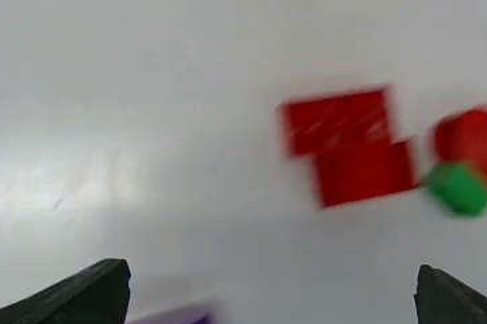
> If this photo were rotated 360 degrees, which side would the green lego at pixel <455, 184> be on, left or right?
right
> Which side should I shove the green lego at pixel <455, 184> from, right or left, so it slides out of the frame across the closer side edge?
left
